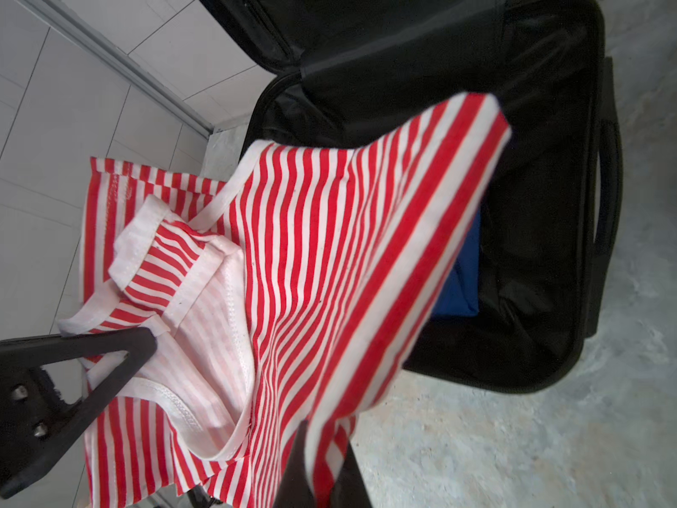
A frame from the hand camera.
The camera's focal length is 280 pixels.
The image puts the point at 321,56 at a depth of 37.6 centimeters.
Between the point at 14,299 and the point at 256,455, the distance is 63.6 centimeters.
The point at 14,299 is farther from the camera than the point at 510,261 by 19.8 centimeters.
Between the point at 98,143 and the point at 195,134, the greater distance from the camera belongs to the point at 195,134.
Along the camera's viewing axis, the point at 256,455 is 16.2 centimeters out.
